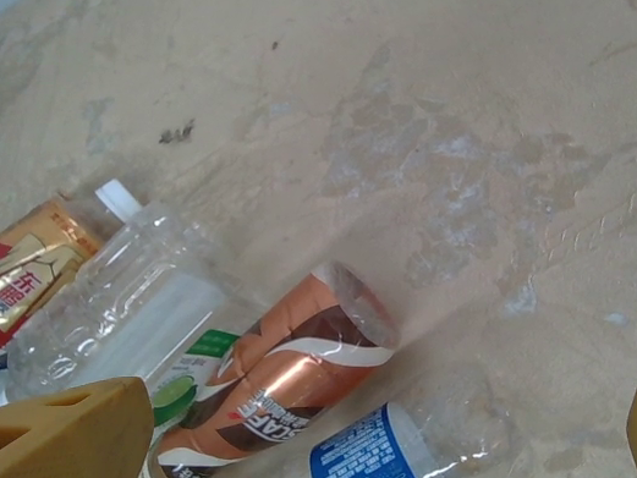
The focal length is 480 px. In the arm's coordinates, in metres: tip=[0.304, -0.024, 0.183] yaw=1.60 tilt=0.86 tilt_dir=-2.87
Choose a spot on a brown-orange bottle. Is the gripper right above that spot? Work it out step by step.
Brown-orange bottle: at (286, 384)
Going straight down, the gripper lands at: (479, 406)
Error right in the image ≈ -0.081 m
Error up in the image ≈ 0.009 m
Image right, in the arm's axes = (cos(yaw), sin(yaw)) = (cos(1.60), sin(1.60)) = (-0.029, 1.000)
Image up, in the arm's axes = (-sin(yaw), cos(yaw)) = (-1.000, -0.029)
Move = error right × image right + error up × image up = -0.081 × (-0.029, 1.000) + 0.009 × (-1.000, -0.029) = (-0.007, -0.081) m
Target = tip + move = (0.304, -0.024) + (-0.007, -0.081) = (0.297, -0.105) m
Distance to move = √((-0.007)² + (-0.081)²) = 0.081 m
Lined up (within 0.02 m)? 0.081 ≥ 0.02, so no
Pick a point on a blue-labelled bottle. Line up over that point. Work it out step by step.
Blue-labelled bottle: at (406, 457)
Going straight down, the gripper lands at: (479, 406)
Error right in the image ≈ -0.026 m
Error up in the image ≈ -0.020 m
Image right, in the arm's axes = (cos(yaw), sin(yaw)) = (cos(1.60), sin(1.60)) = (-0.029, 1.000)
Image up, in the arm's axes = (-sin(yaw), cos(yaw)) = (-1.000, -0.029)
Move = error right × image right + error up × image up = -0.026 × (-0.029, 1.000) + (-0.020) × (-1.000, -0.029) = (0.021, -0.025) m
Target = tip + move = (0.304, -0.024) + (0.021, -0.025) = (0.325, -0.049) m
Distance to move = √(0.021² + (-0.025)²) = 0.033 m
Already lined up (within 0.02 m)? 0.033 ≥ 0.02, so no
